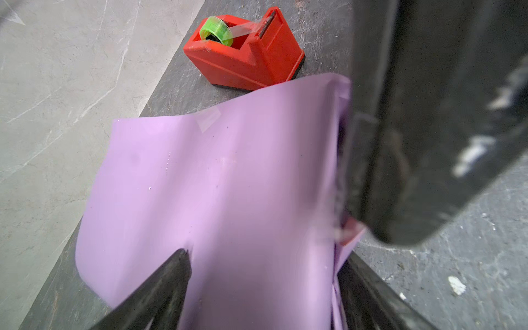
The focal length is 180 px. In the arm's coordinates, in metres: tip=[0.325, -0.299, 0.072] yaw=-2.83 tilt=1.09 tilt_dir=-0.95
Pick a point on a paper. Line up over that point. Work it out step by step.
Paper: at (226, 191)
Going straight down, the gripper lands at: (262, 263)
Gap right in the image ≈ -0.008 m
Gap up in the image ≈ 0.030 m
Image right, in the arm's axes = (cos(yaw), sin(yaw)) = (cos(-2.83), sin(-2.83)) = (-0.952, -0.307)
Image up, in the arm's axes = (-sin(yaw), cos(yaw)) = (0.307, -0.952)
Move = gap right × image right + gap up × image up = -0.008 × (-0.952, -0.307) + 0.030 × (0.307, -0.952) = (0.017, -0.026) m
Target = tip + move = (0.325, -0.299) + (0.017, -0.026) = (0.342, -0.325) m
Length of the move = √(0.017² + (-0.026)²) = 0.031 m
Lined up before the move (within 0.02 m)? 0.031 ≥ 0.02, so no
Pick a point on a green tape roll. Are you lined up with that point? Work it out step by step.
Green tape roll: at (215, 26)
Going straight down, the gripper lands at: (262, 263)
Gap right in the image ≈ -0.053 m
Gap up in the image ≈ 0.234 m
Image right, in the arm's axes = (cos(yaw), sin(yaw)) = (cos(-2.83), sin(-2.83)) = (-0.952, -0.307)
Image up, in the arm's axes = (-sin(yaw), cos(yaw)) = (0.307, -0.952)
Move = gap right × image right + gap up × image up = -0.053 × (-0.952, -0.307) + 0.234 × (0.307, -0.952) = (0.122, -0.206) m
Target = tip + move = (0.325, -0.299) + (0.122, -0.206) = (0.447, -0.505) m
Length of the move = √(0.122² + (-0.206)²) = 0.239 m
Lined up (within 0.02 m)? 0.239 ≥ 0.02, so no
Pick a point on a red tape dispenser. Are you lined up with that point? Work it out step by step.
Red tape dispenser: at (246, 55)
Going straight down, the gripper lands at: (262, 263)
Gap right in the image ≈ -0.023 m
Gap up in the image ≈ 0.192 m
Image right, in the arm's axes = (cos(yaw), sin(yaw)) = (cos(-2.83), sin(-2.83)) = (-0.952, -0.307)
Image up, in the arm's axes = (-sin(yaw), cos(yaw)) = (0.307, -0.952)
Move = gap right × image right + gap up × image up = -0.023 × (-0.952, -0.307) + 0.192 × (0.307, -0.952) = (0.081, -0.176) m
Target = tip + move = (0.325, -0.299) + (0.081, -0.176) = (0.406, -0.475) m
Length of the move = √(0.081² + (-0.176)²) = 0.194 m
Lined up (within 0.02 m)? 0.194 ≥ 0.02, so no
